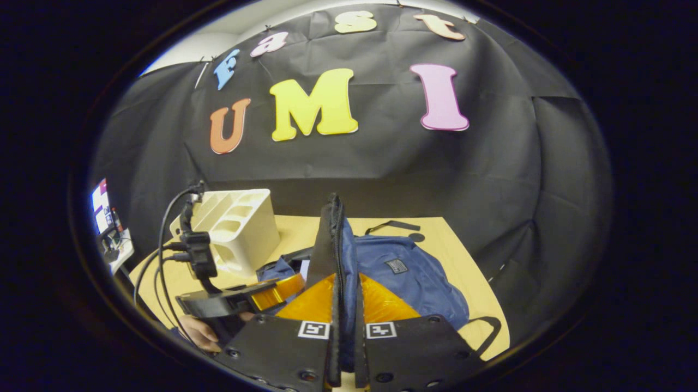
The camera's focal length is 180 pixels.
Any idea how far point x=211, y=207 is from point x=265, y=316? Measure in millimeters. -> 625 mm
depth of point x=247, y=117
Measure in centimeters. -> 62 cm
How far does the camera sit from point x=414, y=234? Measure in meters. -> 0.57 m
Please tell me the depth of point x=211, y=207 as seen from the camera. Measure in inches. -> 20 in
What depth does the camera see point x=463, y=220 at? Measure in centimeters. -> 58 cm
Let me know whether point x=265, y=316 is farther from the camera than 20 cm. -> no
